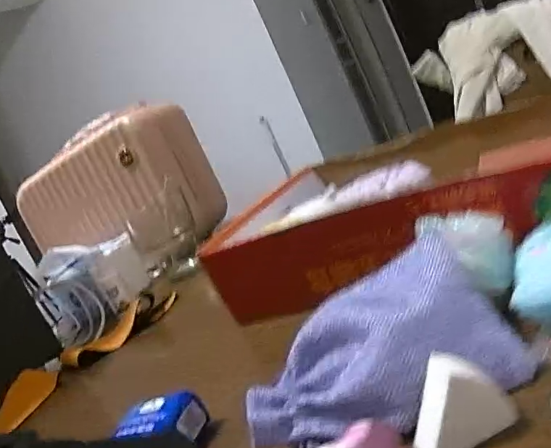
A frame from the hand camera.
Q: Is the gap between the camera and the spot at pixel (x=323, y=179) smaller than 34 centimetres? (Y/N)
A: N
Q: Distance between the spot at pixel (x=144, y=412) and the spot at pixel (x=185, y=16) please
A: I'd say 310.4 centimetres.
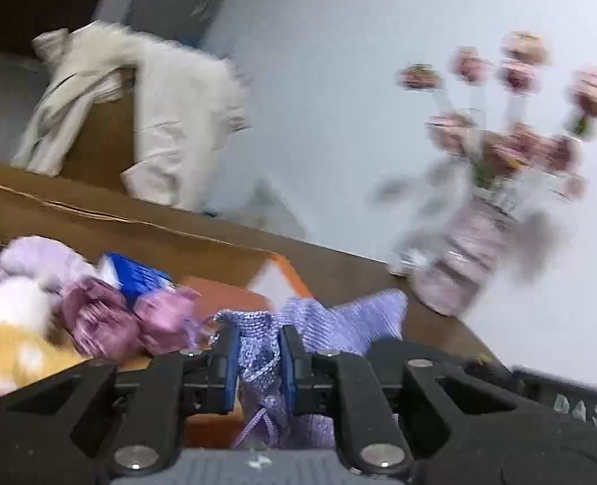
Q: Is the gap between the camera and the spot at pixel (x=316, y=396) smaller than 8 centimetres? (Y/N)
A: N
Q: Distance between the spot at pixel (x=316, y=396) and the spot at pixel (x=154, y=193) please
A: I'd say 104.1 centimetres.
